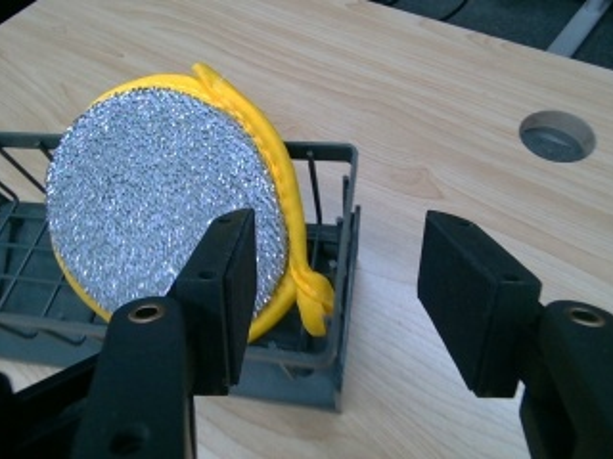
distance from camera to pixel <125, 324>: 6.6 centimetres
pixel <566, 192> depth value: 27.1 centimetres
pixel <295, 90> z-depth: 34.8 centimetres
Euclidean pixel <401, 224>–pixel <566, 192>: 11.0 centimetres
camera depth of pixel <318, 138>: 31.8 centimetres
